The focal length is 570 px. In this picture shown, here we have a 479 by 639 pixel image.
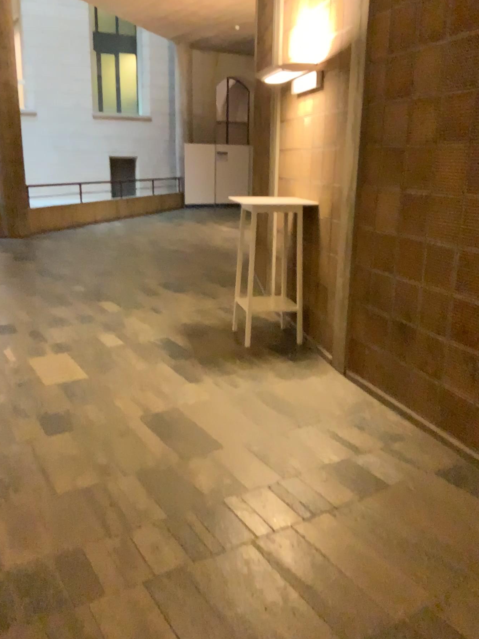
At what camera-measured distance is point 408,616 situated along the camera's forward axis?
1.94 m

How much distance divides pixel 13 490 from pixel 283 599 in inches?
53.1

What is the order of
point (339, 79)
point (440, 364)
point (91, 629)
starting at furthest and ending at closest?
point (339, 79) > point (440, 364) > point (91, 629)

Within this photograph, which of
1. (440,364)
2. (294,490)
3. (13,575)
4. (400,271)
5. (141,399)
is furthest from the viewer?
(141,399)

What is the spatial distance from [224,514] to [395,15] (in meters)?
2.86

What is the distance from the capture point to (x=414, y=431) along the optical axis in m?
3.27

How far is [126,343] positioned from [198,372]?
875 millimetres

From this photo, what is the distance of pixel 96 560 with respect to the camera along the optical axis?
2.18 metres

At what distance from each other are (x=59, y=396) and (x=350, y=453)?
1.86m

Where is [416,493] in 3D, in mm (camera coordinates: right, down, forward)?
(827, 808, 2662)

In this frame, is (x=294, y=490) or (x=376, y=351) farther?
(x=376, y=351)

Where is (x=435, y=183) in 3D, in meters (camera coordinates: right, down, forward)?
(1.04, -0.72, 3.02)

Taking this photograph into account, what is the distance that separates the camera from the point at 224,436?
317cm

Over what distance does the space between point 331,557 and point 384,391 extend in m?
1.59

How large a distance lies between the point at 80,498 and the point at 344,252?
2.36 m

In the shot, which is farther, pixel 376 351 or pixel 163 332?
pixel 163 332

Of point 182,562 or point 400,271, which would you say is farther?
point 400,271

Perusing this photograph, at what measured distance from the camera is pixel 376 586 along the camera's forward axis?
207 centimetres

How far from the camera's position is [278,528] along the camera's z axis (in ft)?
7.86

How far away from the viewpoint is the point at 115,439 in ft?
10.2

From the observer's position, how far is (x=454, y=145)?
2868mm

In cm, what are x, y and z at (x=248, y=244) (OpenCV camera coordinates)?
(8, -61, 465)

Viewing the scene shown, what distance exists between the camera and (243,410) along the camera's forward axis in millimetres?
3515
